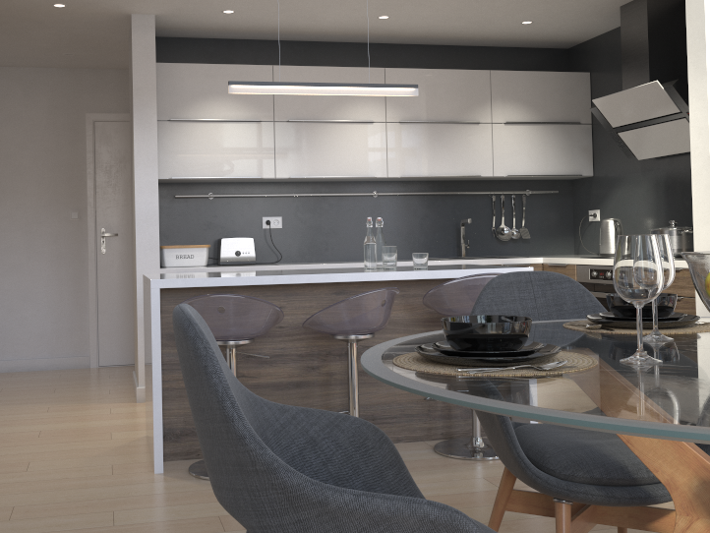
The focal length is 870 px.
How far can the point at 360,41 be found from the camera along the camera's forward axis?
651 centimetres

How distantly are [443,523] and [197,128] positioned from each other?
4976 millimetres

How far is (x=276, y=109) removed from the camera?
6.04 meters

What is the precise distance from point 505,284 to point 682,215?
359 centimetres

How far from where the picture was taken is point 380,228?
4482mm

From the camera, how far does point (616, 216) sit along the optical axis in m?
6.48

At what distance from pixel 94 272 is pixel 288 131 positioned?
7.42 feet

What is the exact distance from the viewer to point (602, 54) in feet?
21.5

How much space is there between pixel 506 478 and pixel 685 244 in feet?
11.5

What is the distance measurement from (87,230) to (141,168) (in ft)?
6.15

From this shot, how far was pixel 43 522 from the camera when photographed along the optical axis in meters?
3.16

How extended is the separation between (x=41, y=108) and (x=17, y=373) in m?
2.17

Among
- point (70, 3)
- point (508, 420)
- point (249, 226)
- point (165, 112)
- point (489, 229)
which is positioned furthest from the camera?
point (489, 229)

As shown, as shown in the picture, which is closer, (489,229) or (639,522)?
(639,522)

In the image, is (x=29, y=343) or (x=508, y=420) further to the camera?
(x=29, y=343)

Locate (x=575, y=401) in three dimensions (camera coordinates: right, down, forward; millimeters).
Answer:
(292, 179, 1189)

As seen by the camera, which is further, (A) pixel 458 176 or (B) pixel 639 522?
(A) pixel 458 176

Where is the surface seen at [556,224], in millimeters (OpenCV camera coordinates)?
(1592, -335, 7013)

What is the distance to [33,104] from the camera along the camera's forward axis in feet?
23.0

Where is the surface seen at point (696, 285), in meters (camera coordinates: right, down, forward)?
(0.63, 0.03, 1.64)

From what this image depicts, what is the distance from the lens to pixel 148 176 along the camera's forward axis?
5.54 meters

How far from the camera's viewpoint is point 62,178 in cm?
709

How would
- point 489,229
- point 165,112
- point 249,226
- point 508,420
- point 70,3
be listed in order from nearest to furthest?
point 508,420, point 70,3, point 165,112, point 249,226, point 489,229
